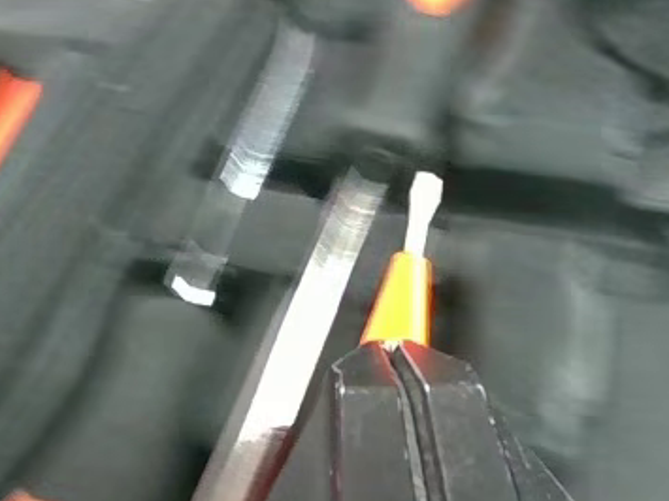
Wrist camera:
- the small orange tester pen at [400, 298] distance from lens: 0.121m
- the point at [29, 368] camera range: 0.115m
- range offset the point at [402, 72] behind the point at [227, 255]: 0.032m
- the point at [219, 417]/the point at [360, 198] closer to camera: the point at [219, 417]
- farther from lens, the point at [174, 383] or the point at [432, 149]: the point at [432, 149]
